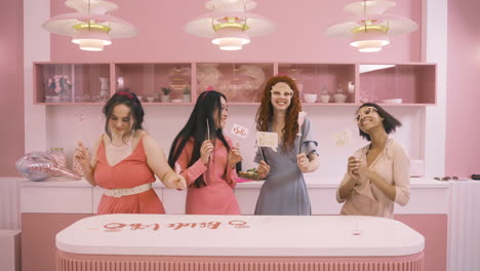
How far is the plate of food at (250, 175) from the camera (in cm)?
247.8
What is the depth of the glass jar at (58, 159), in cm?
376.7
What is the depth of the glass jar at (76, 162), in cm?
373.8
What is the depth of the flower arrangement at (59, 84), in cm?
369.7
